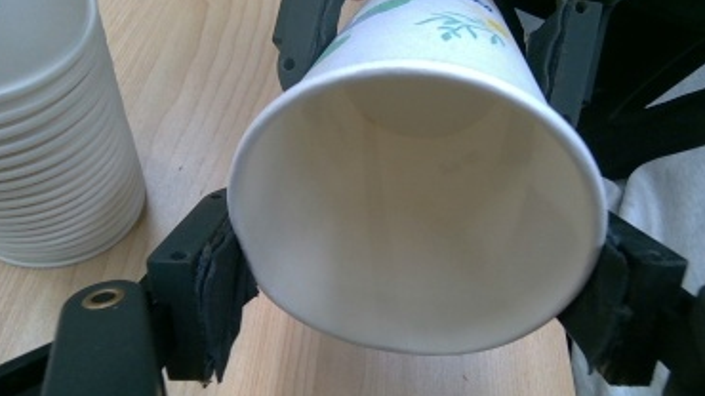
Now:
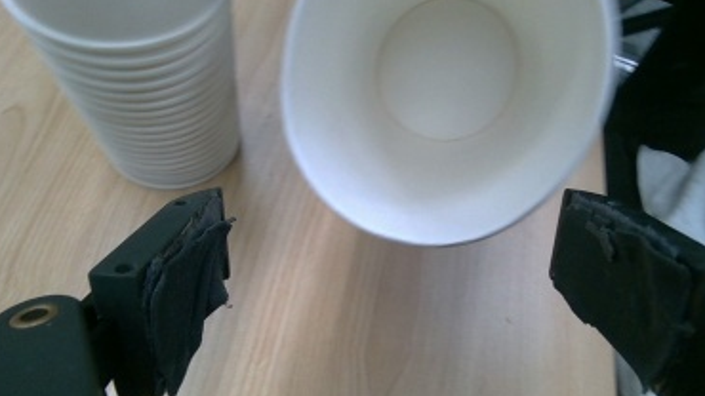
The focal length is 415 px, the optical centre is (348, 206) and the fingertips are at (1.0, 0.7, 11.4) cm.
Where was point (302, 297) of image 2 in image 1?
[226, 385]
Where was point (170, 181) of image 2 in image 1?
[54, 258]
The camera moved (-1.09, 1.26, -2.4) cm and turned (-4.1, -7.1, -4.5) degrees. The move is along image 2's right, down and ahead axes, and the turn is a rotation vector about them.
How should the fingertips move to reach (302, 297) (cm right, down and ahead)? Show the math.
Same point in image 1: (226, 385)
Lens distortion: small
Corrected for the turn = (226, 385) rotated by (4.1, 7.1, 4.5) degrees = (271, 339)
Parallax in y = 339 - 297 = 42 px
Pixels from centre = 339 - 206 = 133 px
Depth = (focal length * move down - pixels from centre * move ahead) / parallax = (415 * 1.26 - 133 * (-2.4)) / 42 = (522.9 - (-319.2)) / 42 = 842.1 / 42 = 20.1 cm
Right of the camera = (x - centre x) * depth / focal length = (302 - 348) * 20.1 / 415 = -2.2 cm
Down from the camera = (y - centre y) * depth / focal length = (297 - 206) * 20.1 / 415 = 4.4 cm
Offset = (right, down, depth) - fingertips = (-2.2, 4.4, 20.1) - (1.0, 0.7, 11.4) = (-3.2, 3.7, 8.7) cm
Between the fingers? no
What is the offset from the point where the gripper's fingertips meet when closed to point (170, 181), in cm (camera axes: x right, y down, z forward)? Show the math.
Same point in image 1: (54, 258)
Lens distortion: small
Corrected for the turn = (54, 258) rotated by (4.1, 7.1, 4.5) degrees = (125, 206)
Parallax in x = 125 - 170 = -45 px
Pixels from centre = 125 - 348 = -223 px
Depth = (focal length * move right - pixels from centre * move ahead) / parallax = (415 * (-1.09) - (-223) * (-2.4)) / (-45) = (-452.35 - 535.2) / (-45) = -987.55 / (-45) = 21.9 cm
Right of the camera = (x - centre x) * depth / focal length = (170 - 348) * 21.9 / 415 = -9.4 cm
Down from the camera = (y - centre y) * depth / focal length = (181 - 206) * 21.9 / 415 = -1.3 cm
Offset = (right, down, depth) - fingertips = (-9.4, -1.3, 21.9) - (1.0, 0.7, 11.4) = (-10.4, -2.0, 10.5) cm
Between the fingers? no
